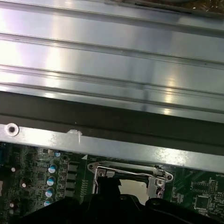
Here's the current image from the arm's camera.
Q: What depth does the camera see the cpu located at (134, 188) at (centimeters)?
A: around 21.7 centimeters
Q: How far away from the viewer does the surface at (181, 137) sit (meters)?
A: around 0.070 meters
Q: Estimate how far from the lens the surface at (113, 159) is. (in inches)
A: around 8.7 inches
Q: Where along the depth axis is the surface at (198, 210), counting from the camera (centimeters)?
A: around 23.4 centimeters
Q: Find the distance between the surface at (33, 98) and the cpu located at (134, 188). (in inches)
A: around 7.4 inches
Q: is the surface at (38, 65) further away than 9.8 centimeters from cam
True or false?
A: true
